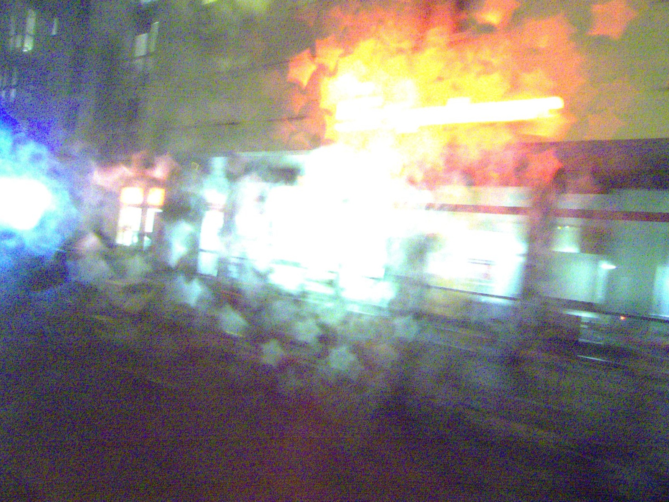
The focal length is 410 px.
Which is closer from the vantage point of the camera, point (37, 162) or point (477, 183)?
point (477, 183)

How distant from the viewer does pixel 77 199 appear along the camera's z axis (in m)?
17.6

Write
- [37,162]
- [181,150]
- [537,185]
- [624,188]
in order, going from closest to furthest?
1. [537,185]
2. [624,188]
3. [181,150]
4. [37,162]

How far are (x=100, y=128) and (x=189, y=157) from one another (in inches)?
407

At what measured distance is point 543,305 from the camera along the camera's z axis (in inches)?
294

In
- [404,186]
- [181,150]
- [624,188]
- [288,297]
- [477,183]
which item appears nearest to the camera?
[288,297]

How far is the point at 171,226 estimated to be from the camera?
15680 mm

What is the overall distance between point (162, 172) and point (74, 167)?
541cm

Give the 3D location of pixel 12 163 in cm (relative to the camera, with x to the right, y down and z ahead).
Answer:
(-1689, -442, 2183)

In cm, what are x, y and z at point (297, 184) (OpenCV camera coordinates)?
(-95, -162, 1056)

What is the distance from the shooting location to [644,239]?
22.8 feet

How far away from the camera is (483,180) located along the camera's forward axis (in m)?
8.10

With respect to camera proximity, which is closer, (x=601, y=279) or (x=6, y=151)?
(x=601, y=279)

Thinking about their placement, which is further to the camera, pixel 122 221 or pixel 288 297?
pixel 122 221

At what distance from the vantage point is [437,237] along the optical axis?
8840 mm

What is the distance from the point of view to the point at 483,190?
9.67 metres

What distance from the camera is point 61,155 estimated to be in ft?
62.0

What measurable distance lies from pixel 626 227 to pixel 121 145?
16735 mm

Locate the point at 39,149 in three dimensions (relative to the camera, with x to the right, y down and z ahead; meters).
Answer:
(-15.37, -5.05, 21.64)

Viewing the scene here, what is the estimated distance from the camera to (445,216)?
874 centimetres

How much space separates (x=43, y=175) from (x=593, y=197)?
950 inches

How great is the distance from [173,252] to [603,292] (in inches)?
536

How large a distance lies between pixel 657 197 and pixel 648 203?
0.15 metres
